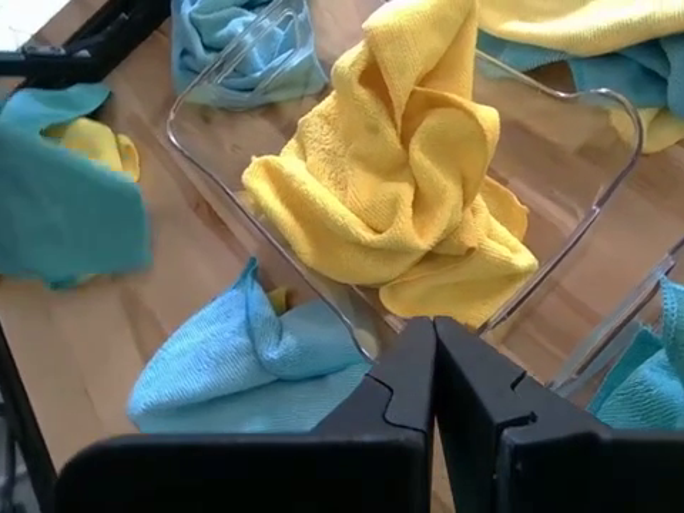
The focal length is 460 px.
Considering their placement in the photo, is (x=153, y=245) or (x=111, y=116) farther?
(x=111, y=116)

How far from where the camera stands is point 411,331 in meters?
0.09

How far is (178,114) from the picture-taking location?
0.49m

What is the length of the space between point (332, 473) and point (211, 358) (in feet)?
0.93

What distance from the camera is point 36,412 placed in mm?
425

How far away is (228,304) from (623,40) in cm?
31.6

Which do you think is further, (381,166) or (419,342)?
(381,166)

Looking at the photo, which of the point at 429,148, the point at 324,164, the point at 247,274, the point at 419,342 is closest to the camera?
the point at 419,342

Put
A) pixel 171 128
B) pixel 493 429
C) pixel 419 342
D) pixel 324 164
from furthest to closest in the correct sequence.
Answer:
pixel 171 128
pixel 324 164
pixel 419 342
pixel 493 429

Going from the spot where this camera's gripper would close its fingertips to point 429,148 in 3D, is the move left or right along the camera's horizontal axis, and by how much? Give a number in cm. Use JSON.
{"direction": "right", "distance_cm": 2.8}

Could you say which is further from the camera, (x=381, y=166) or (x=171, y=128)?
(x=171, y=128)

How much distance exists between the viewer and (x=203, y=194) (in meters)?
0.44

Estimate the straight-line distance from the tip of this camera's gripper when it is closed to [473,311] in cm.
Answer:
18.3

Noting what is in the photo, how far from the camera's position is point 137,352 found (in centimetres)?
40.1

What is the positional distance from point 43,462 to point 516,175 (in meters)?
0.44

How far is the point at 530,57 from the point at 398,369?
1.020 feet

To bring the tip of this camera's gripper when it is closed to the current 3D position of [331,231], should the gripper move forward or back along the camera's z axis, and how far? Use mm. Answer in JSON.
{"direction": "forward", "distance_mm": 163}

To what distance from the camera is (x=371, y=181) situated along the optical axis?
275 mm

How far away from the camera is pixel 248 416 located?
0.910 feet

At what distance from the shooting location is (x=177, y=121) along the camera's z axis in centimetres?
48.7

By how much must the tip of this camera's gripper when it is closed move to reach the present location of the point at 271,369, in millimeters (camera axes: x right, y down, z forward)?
(-63, 47, 166)

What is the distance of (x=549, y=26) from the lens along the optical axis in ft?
0.96

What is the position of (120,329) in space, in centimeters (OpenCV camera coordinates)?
(-18.9, 6.3, 41.8)

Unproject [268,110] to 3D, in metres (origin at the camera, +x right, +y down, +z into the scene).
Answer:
(-0.067, -0.136, 0.440)

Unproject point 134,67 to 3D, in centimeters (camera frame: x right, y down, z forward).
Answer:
(-23.3, -21.5, 55.1)

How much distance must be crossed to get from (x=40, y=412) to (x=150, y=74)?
1.167 ft

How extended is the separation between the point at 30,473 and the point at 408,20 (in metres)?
0.45
